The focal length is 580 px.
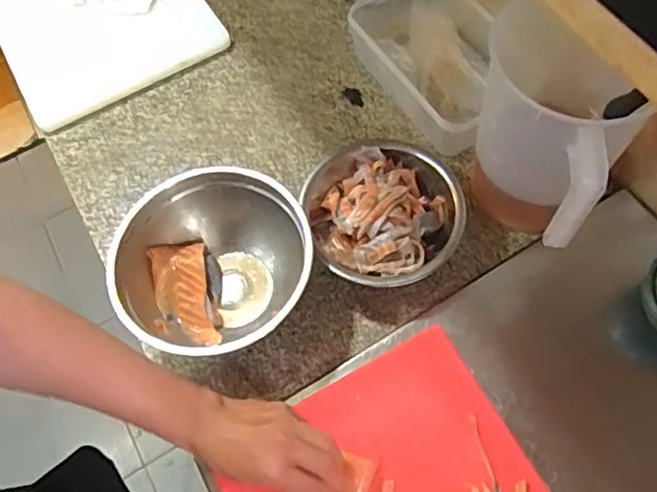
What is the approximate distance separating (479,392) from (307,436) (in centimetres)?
19.1

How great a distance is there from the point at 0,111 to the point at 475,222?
2.03 meters

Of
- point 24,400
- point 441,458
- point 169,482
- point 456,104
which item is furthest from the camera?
point 24,400

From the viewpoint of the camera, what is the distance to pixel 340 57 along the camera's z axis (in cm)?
85.5

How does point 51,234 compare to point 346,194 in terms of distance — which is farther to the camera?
point 51,234

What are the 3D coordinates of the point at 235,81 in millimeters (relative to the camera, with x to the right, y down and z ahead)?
(-140, -246, 862)

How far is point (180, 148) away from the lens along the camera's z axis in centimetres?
81.4

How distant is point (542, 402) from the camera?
62.9 cm

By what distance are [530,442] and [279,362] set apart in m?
0.28

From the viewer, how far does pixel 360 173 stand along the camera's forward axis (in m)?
0.72

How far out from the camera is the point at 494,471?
580 millimetres

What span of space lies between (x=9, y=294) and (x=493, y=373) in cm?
48.4

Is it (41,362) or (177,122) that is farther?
(177,122)

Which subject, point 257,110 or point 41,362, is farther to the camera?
point 257,110

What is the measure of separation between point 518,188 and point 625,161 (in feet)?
0.47

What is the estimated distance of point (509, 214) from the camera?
71.7 cm

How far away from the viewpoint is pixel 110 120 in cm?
84.4

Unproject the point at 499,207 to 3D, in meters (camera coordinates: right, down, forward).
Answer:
(0.214, -0.049, 0.720)

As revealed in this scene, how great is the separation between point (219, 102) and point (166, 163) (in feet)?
0.40

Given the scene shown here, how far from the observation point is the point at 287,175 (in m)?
0.79

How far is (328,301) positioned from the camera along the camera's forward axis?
69.6 centimetres

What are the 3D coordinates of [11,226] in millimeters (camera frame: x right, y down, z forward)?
(-1015, -65, 1888)

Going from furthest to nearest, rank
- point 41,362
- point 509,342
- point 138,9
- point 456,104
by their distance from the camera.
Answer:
point 138,9, point 456,104, point 509,342, point 41,362
